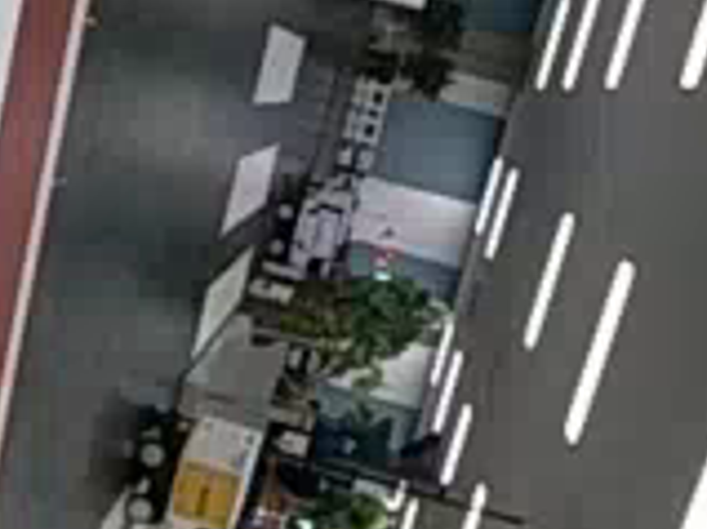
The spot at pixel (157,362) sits 558.9 centimeters from the camera.
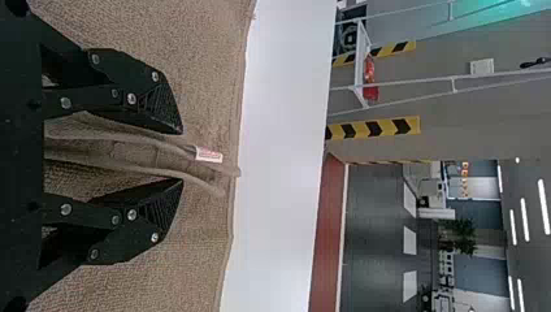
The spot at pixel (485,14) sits 181.0 centimeters from the camera.
